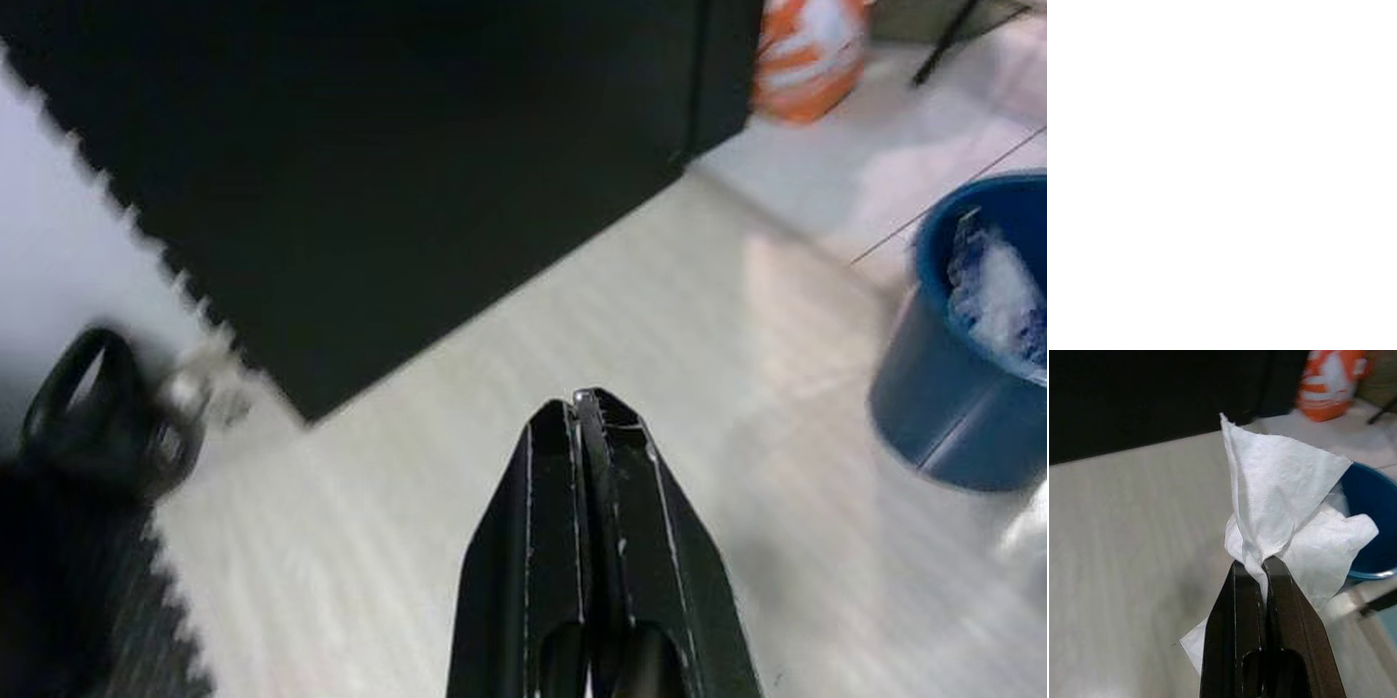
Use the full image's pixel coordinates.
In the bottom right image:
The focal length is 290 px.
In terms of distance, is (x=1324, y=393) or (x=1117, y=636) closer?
(x=1117, y=636)

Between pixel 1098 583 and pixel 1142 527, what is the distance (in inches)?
7.55

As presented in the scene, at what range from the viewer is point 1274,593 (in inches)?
3.00

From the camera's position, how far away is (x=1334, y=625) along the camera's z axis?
0.779 metres

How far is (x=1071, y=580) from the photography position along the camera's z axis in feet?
2.555

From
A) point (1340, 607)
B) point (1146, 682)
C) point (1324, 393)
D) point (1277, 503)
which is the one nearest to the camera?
point (1277, 503)

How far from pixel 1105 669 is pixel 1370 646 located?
65.1 cm

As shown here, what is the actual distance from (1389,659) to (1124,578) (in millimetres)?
699

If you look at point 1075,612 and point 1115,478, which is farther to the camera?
point 1115,478

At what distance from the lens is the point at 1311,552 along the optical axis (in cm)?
11.2

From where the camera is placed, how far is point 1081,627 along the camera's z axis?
724 millimetres

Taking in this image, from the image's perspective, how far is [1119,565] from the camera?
80.7 centimetres

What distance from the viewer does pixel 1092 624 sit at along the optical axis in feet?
2.394

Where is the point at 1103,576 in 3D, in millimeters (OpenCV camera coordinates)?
(-316, 139, 789)

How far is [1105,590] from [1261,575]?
769mm

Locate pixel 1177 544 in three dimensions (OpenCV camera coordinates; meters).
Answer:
(-0.129, 0.060, 0.849)

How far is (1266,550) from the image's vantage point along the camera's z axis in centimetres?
10.3

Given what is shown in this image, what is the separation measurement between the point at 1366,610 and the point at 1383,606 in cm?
6.4

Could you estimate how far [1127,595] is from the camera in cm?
77.0

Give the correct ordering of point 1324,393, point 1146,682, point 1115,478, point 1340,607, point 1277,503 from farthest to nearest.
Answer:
1. point 1324,393
2. point 1115,478
3. point 1340,607
4. point 1146,682
5. point 1277,503

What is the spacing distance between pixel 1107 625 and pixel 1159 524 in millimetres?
301

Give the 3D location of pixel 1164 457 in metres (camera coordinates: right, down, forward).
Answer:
(-0.196, -0.221, 0.997)

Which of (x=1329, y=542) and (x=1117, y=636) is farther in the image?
(x=1117, y=636)
